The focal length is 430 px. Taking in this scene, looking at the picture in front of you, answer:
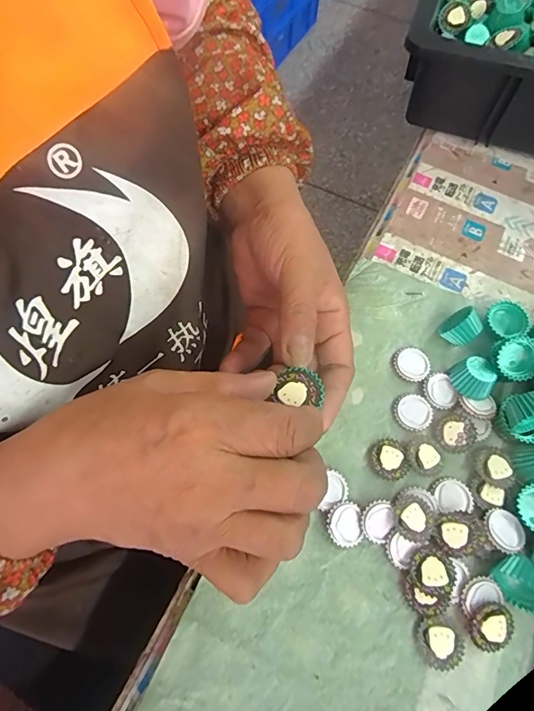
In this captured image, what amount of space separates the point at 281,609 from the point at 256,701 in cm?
4.8

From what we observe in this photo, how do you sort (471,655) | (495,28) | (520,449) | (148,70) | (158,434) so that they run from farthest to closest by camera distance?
(495,28) → (520,449) → (471,655) → (148,70) → (158,434)

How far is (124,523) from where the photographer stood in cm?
19.1

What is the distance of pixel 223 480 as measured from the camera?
0.588ft

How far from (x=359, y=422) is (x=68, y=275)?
0.718 ft

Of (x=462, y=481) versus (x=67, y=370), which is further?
(x=462, y=481)

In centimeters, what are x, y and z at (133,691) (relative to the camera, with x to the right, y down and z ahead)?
(-8.0, 20.1, 26.6)

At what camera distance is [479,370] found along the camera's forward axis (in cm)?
31.2

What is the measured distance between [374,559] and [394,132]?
158.6 centimetres

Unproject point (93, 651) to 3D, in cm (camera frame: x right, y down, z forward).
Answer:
(-13.7, 23.2, 34.7)

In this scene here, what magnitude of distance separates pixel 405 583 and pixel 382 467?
72 millimetres

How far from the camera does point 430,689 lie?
10.26 inches

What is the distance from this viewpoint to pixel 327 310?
28.0cm

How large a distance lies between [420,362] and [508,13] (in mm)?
346

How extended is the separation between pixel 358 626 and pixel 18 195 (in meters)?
0.306

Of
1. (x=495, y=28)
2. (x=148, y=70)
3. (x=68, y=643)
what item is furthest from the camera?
(x=495, y=28)

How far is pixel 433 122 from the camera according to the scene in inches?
16.42

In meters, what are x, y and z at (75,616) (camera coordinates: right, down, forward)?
(-0.152, 0.206, 0.350)

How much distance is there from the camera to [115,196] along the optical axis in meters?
0.221

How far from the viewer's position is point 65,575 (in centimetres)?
34.7

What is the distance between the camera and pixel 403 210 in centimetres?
39.0

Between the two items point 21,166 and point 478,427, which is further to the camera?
point 478,427

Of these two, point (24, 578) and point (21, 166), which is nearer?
point (21, 166)
